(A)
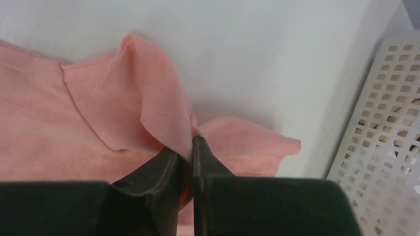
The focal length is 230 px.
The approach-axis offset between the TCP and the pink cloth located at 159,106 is 1.8 cm.
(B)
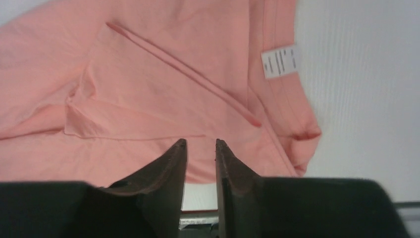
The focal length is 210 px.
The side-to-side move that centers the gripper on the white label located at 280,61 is 7.6 cm to the right.
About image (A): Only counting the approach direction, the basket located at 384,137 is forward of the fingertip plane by 5.1 cm.
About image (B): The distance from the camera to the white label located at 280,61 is 20.7 cm.
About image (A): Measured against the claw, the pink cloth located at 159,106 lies left.
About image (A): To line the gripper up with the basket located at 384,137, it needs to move 20.6 cm to the right.
